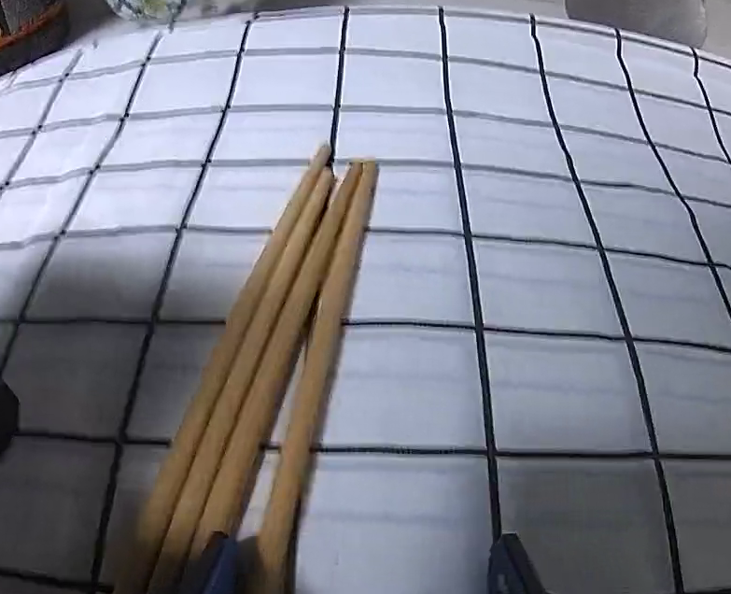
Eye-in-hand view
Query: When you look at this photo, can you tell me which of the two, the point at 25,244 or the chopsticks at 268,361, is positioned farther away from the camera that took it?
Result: the point at 25,244
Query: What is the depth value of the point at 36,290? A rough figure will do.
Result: 17 centimeters
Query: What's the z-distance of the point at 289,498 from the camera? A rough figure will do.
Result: 12 centimeters
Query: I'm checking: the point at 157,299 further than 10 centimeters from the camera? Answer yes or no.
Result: yes
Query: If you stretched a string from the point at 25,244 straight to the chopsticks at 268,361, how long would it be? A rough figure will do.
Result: 11 centimeters
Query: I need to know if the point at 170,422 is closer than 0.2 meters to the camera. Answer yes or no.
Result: yes
